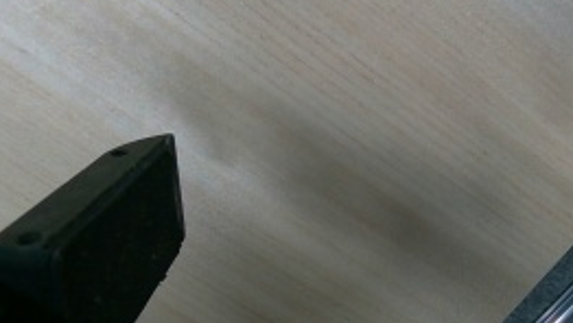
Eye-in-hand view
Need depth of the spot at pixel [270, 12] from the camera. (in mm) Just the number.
112
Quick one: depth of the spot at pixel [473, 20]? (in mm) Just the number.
109
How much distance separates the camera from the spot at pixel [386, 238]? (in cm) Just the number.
13
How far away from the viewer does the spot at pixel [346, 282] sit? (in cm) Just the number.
14
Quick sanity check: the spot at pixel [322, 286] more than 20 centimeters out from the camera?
no
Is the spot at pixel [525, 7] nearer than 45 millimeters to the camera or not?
no
